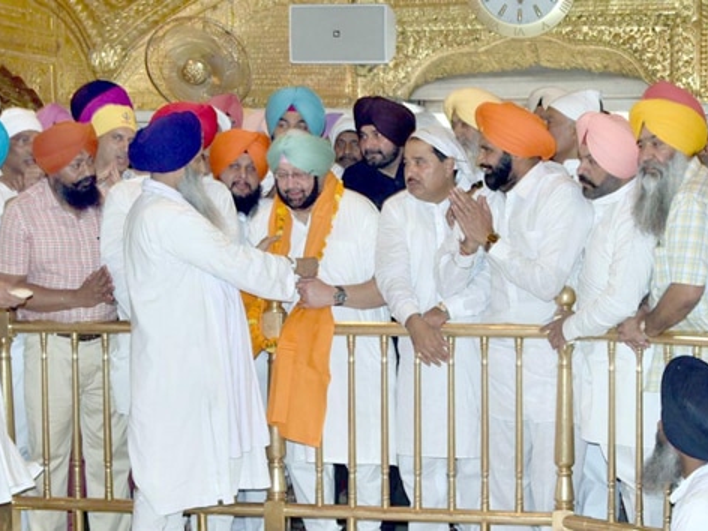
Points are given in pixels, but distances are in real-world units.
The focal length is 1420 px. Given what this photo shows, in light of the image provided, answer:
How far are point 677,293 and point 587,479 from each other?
1103 millimetres

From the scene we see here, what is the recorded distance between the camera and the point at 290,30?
10.6 m

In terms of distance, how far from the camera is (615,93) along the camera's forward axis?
10.5 metres

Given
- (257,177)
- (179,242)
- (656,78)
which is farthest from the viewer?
(656,78)

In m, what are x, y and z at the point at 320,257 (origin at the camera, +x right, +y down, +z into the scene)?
(-0.13, -0.03, 5.39)

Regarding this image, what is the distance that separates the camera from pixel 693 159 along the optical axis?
4954mm

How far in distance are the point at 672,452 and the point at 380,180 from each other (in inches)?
101

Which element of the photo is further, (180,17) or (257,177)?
(180,17)

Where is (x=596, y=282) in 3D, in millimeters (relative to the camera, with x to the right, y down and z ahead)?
(850, 61, 5018)

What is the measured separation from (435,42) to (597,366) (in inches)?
239

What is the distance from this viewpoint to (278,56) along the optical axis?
36.1 ft

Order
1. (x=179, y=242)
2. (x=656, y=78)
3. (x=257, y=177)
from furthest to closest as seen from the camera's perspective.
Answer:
(x=656, y=78) > (x=257, y=177) > (x=179, y=242)

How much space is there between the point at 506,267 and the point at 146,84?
6672mm

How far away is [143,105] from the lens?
36.8 feet

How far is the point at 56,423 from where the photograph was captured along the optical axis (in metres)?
5.53

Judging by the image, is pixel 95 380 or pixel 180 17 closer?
pixel 95 380

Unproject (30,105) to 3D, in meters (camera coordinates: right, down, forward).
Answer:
(-2.38, -1.18, 10.45)

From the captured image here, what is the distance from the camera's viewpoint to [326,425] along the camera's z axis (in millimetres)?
5280

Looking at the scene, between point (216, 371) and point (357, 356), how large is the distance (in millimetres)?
657

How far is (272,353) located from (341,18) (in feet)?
18.5

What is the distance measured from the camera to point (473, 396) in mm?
5272

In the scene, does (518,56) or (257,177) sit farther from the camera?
(518,56)

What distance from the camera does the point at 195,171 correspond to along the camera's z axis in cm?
499
